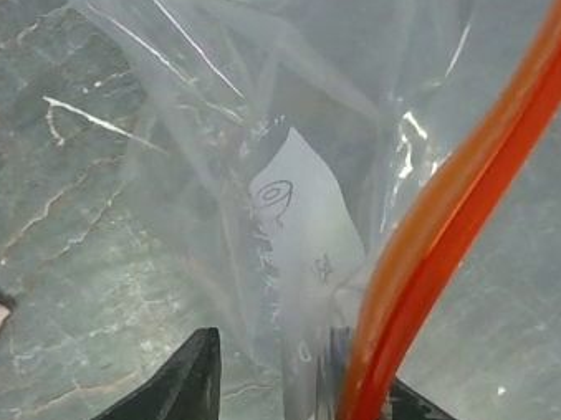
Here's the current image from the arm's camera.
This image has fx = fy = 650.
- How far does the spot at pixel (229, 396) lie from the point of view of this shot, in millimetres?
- 338 millimetres or so.
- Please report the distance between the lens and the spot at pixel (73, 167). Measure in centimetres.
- Looks like 33.2 centimetres.
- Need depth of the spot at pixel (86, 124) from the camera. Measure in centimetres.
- Somewhere near 33.2 centimetres.
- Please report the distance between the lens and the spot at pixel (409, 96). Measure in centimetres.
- Looks like 33.9 centimetres.
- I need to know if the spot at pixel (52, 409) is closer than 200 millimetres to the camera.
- no
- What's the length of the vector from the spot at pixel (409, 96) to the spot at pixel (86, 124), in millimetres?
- About 166 millimetres, straight-line.
